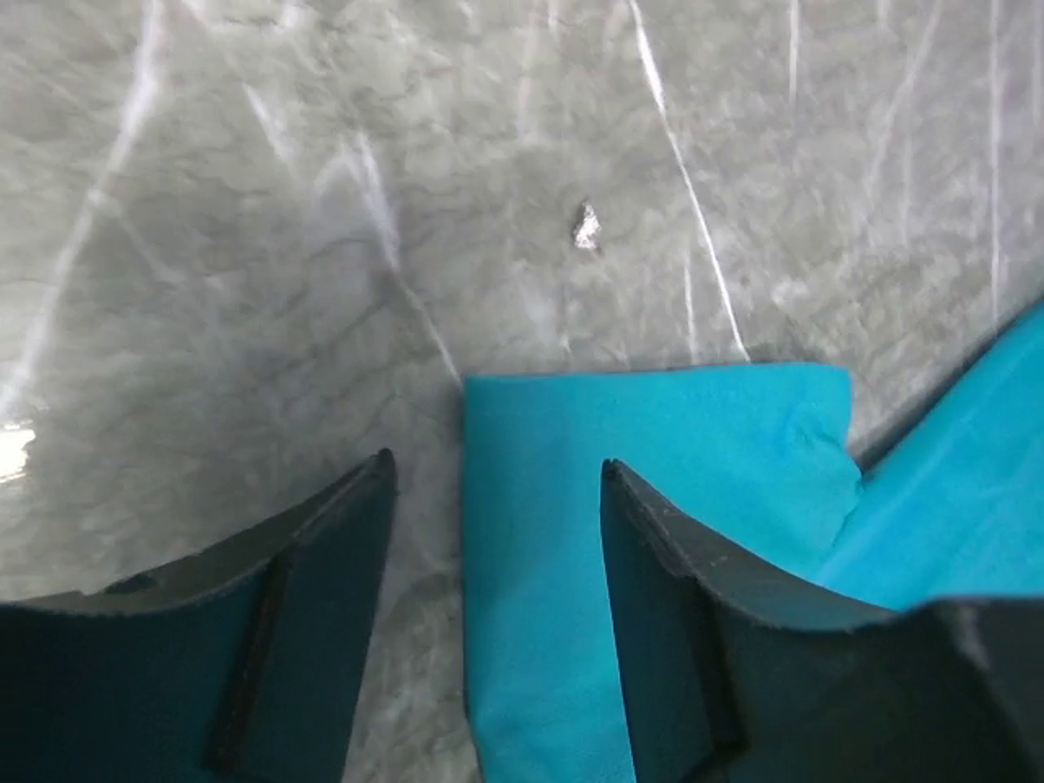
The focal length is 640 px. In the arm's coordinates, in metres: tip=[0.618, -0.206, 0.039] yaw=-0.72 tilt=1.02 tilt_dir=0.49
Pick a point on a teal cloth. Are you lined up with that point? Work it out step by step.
Teal cloth: at (741, 444)
Spot straight below the gripper: (465, 466)
Gap right in the picture: about 0.099 m
Gap up in the picture: about 0.006 m
Picture right, in the arm's axes = (cos(yaw), sin(yaw)) = (cos(-0.72), sin(-0.72)) = (0.752, -0.659)
Picture up, in the arm's axes = (-sin(yaw), cos(yaw)) = (0.659, 0.752)
Move = gap right * picture right + gap up * picture up = 0.099 * (0.752, -0.659) + 0.006 * (0.659, 0.752) = (0.078, -0.061) m
Target = tip + move = (0.618, -0.206) + (0.078, -0.061) = (0.696, -0.267) m
Length of the move = sqrt(0.078^2 + (-0.061)^2) = 0.099 m
Lined up (within 0.02 m)? 0.099 >= 0.02, so no
